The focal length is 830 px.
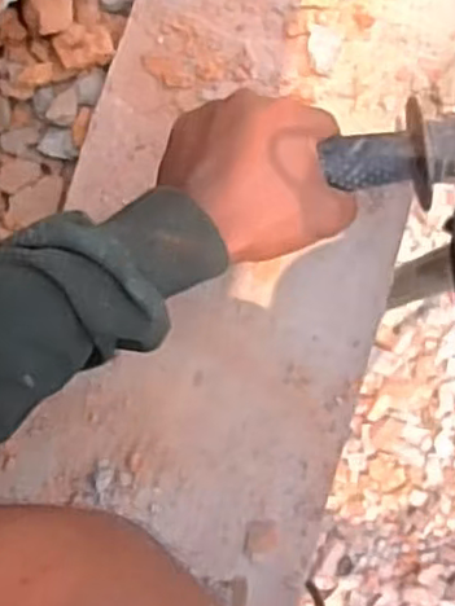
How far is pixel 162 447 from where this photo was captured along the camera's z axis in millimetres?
552

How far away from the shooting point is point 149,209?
419 mm

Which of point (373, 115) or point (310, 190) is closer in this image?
point (310, 190)

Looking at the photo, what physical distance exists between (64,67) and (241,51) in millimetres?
122

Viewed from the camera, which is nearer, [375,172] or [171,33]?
[375,172]

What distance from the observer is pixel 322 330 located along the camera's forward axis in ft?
1.824

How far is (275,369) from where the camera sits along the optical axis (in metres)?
0.557

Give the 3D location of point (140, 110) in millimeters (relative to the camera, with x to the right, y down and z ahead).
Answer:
(-59, -132, 568)

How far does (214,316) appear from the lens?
56.0 centimetres

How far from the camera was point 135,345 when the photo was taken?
416 millimetres

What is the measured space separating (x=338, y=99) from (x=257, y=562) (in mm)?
316

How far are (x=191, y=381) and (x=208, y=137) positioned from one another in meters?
0.186

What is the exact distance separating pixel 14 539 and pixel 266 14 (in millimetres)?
481

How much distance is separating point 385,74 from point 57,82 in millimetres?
230

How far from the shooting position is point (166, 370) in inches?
21.95

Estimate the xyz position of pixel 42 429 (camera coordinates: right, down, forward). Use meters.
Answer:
(-0.118, 0.080, 0.552)

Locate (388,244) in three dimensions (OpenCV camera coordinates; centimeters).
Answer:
(11.0, -4.1, 56.1)

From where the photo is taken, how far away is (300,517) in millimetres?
549

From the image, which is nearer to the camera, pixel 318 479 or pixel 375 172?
pixel 375 172

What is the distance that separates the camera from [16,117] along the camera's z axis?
0.595 m

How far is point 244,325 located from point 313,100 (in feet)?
0.536
